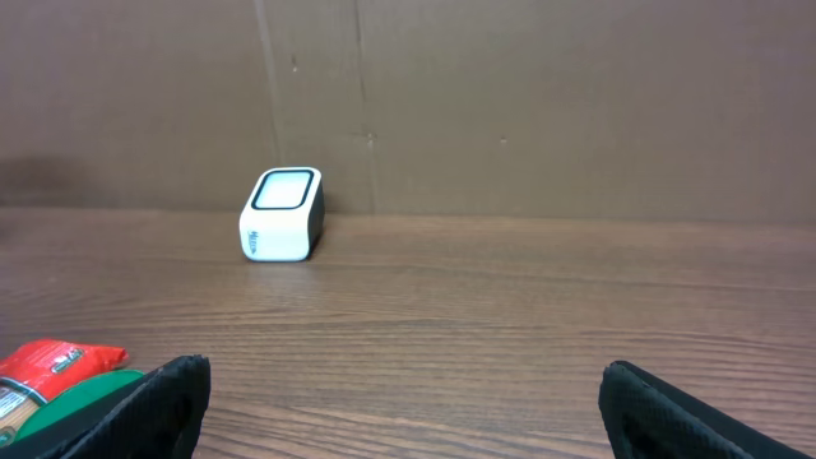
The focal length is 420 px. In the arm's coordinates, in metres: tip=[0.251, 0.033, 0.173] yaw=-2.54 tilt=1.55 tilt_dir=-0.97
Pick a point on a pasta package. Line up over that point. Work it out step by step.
Pasta package: pixel (52, 364)
Where the gripper would land: below the picture
Offset right in the picture: about -0.284 m
Offset up in the picture: about 0.171 m
Picture right, in the arm's axes = (cos(yaw), sin(yaw)) = (cos(-2.54), sin(-2.54)) = (-0.824, -0.566)
Picture up, in the arm's axes = (-sin(yaw), cos(yaw)) = (0.566, -0.824)
Move = offset right * picture right + offset up * picture up = -0.284 * (-0.824, -0.566) + 0.171 * (0.566, -0.824) = (0.331, 0.020) m
Goal = tip + move = (0.251, 0.033) + (0.331, 0.020) = (0.582, 0.053) m
Distance to move = sqrt(0.331^2 + 0.020^2) = 0.332 m
Lined up before moving (within 0.02 m)? 0.332 >= 0.02, so no
